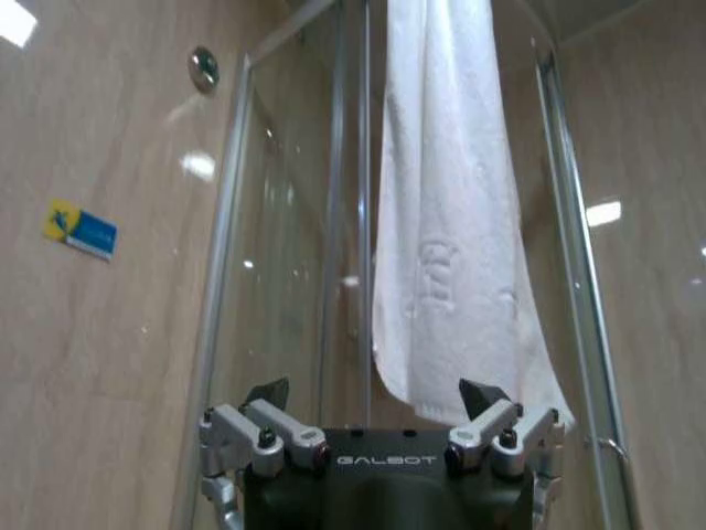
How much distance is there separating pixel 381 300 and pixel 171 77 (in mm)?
755

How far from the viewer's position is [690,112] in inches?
45.50

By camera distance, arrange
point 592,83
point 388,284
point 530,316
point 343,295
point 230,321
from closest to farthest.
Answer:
point 530,316, point 388,284, point 343,295, point 230,321, point 592,83

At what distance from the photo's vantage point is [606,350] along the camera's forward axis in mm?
826

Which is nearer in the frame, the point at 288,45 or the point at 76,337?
the point at 76,337

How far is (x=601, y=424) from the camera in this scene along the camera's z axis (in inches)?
29.90

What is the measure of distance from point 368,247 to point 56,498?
0.658 meters

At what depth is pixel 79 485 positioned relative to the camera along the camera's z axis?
66.0 cm

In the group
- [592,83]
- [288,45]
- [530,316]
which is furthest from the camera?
[592,83]

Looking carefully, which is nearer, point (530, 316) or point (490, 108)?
point (530, 316)

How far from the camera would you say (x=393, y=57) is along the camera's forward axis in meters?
0.775

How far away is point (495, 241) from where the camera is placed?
57.6 centimetres

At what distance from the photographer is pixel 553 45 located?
1.057 m

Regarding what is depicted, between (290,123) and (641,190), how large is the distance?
116.2 centimetres

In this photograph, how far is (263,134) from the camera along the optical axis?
1160mm

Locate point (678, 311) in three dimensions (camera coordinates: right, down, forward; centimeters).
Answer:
(94.4, 9.1, 103.9)

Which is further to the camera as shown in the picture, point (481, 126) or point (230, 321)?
point (230, 321)

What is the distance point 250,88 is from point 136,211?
1.609 ft

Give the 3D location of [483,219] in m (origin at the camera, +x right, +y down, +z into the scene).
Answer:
(0.211, -0.063, 0.591)

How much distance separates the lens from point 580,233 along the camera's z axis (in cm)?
88.2

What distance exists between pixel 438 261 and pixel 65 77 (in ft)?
2.663

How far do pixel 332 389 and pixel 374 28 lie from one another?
688 mm

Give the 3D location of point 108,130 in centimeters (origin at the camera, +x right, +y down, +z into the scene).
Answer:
(-55.4, -23.5, 80.4)
